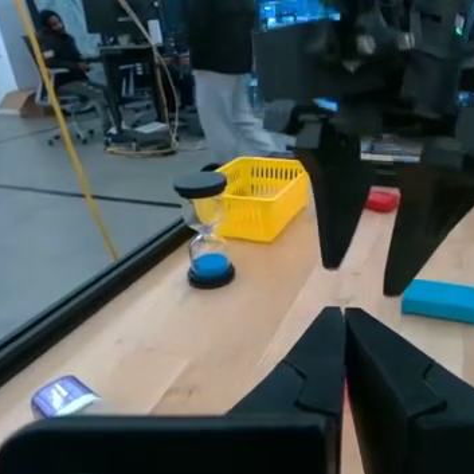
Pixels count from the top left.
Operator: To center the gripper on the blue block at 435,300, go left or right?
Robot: Right, judging by the image.
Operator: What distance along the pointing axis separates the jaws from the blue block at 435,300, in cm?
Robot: I'd say 21.6 centimetres.
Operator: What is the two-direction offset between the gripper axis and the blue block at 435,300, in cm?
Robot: Move the gripper 9.7 centimetres right and 10.4 centimetres down.
